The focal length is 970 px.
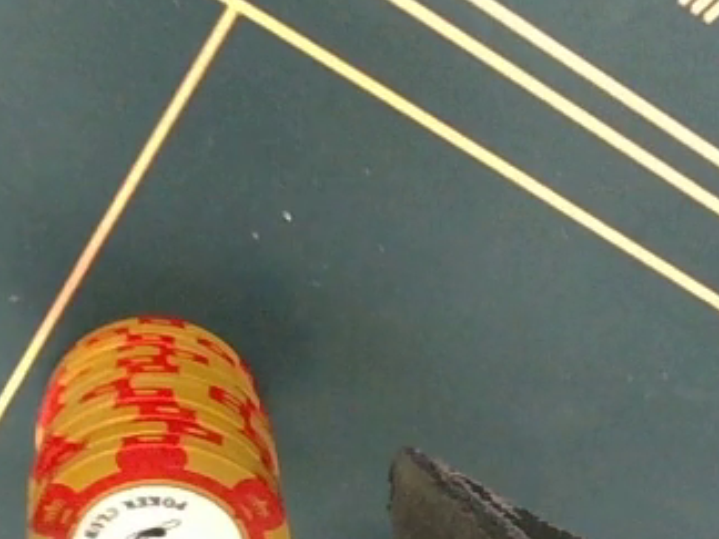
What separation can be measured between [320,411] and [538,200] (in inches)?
2.13

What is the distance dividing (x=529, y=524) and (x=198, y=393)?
2.21 inches

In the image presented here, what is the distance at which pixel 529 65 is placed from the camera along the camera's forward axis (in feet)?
0.54

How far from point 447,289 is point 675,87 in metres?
0.05

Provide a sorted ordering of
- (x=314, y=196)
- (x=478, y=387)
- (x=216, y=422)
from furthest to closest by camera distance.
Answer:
1. (x=478, y=387)
2. (x=314, y=196)
3. (x=216, y=422)

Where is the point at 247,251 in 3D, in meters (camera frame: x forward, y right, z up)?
(0.169, -0.020, 0.003)

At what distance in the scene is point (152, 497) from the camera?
0.14 metres

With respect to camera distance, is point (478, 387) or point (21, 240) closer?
point (21, 240)

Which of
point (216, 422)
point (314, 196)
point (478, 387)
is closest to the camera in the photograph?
point (216, 422)

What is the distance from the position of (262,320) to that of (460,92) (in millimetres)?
51

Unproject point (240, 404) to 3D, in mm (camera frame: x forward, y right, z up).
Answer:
(157, -20, -22)

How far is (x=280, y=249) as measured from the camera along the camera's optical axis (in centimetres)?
17.0

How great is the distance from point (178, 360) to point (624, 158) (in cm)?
8.0

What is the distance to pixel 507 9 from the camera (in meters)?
0.16

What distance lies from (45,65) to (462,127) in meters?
0.07

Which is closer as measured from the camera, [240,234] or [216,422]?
[216,422]

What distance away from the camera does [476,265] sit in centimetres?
17.7

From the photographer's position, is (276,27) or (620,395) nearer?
(276,27)

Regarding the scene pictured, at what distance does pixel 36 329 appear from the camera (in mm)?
169

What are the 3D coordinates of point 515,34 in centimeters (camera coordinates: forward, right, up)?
(16.1, 2.3, 3.6)

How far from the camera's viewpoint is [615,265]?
0.18 metres

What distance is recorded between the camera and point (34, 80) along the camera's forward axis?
0.15 meters

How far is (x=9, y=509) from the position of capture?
184 mm
